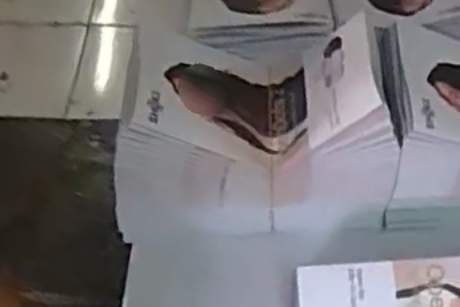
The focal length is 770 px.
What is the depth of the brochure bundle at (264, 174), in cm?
50.0
